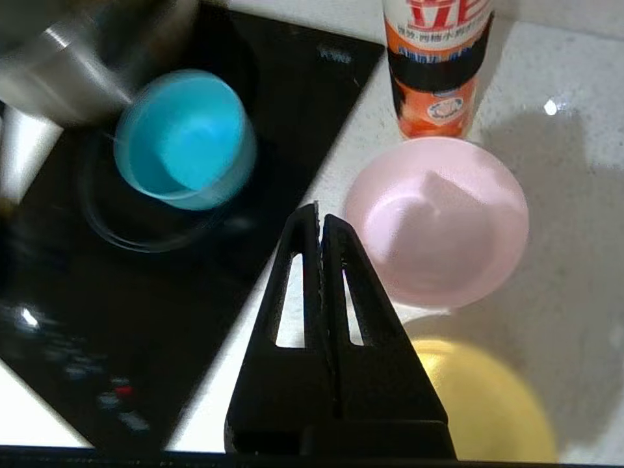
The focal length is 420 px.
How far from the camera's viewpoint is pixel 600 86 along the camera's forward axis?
1.098 feet

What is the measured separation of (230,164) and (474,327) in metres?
0.218

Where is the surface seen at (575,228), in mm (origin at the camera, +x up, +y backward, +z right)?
(4, -311, 184)

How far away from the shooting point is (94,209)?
403mm

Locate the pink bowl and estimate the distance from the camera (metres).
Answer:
[436, 220], 0.332 metres

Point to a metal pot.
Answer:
[52,58]

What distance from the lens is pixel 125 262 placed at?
0.381 m

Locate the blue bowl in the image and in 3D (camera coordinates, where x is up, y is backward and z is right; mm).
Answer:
(182, 140), at (88, -391, -122)

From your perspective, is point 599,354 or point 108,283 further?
point 108,283

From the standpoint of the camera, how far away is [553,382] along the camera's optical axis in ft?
0.945

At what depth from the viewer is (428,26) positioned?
0.693 ft

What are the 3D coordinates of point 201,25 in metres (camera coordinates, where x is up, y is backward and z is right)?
(0.218, -0.435, -0.116)

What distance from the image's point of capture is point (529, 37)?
35.8cm

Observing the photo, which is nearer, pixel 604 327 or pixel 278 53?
pixel 604 327

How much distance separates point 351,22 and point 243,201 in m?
0.196

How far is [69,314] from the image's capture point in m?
0.378

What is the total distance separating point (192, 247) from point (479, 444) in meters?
0.264

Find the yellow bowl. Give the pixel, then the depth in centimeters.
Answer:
[481, 403], 28.9 centimeters

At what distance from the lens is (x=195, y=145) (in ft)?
1.277

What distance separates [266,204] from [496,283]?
18.8cm
